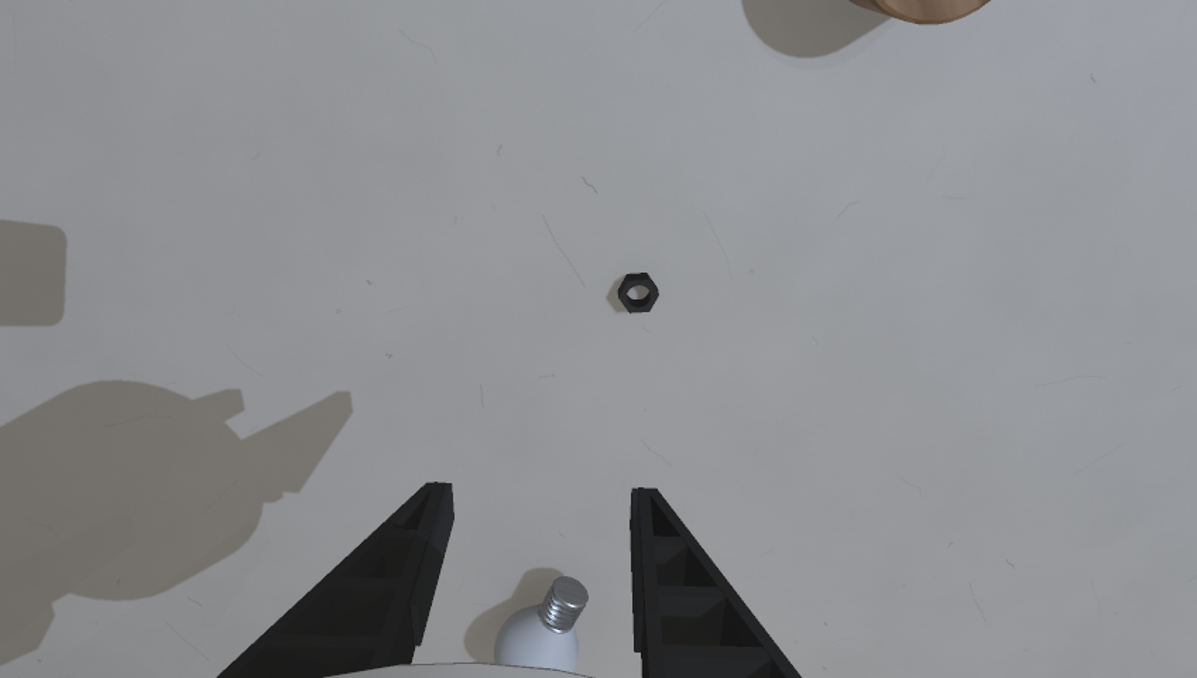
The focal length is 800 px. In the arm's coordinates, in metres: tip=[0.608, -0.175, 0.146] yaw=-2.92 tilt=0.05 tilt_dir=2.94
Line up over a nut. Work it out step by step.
Nut: pixel (642, 302)
Spot straight below the gripper: (555, 235)
Error right in the image ≈ 0.031 m
Error up in the image ≈ -0.024 m
Image right, in the arm's axes = (cos(yaw), sin(yaw)) = (cos(-2.92), sin(-2.92)) = (-0.976, -0.220)
Image up, in the arm's axes = (-sin(yaw), cos(yaw)) = (0.220, -0.976)
Move = error right × image right + error up × image up = 0.031 × (-0.976, -0.220) + (-0.024) × (0.220, -0.976) = (-0.036, 0.017) m
Target = tip + move = (0.608, -0.175) + (-0.036, 0.017) = (0.572, -0.158) m
Length of the move = √((-0.036)² + 0.017²) = 0.040 m
Lined up already (within 0.02 m)? 0.040 ≥ 0.02, so no
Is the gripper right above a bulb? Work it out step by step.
Bulb: pixel (544, 630)
Spot straight below the gripper: (555, 235)
Error right in the image ≈ -0.006 m
Error up in the image ≈ -0.167 m
Image right, in the arm's axes = (cos(yaw), sin(yaw)) = (cos(-2.92), sin(-2.92)) = (-0.976, -0.220)
Image up, in the arm's axes = (-sin(yaw), cos(yaw)) = (0.220, -0.976)
Move = error right × image right + error up × image up = -0.006 × (-0.976, -0.220) + (-0.167) × (0.220, -0.976) = (-0.031, 0.164) m
Target = tip + move = (0.608, -0.175) + (-0.031, 0.164) = (0.577, -0.011) m
Length of the move = √((-0.031)² + 0.164²) = 0.167 m
Lined up (within 0.02 m)? 0.167 ≥ 0.02, so no
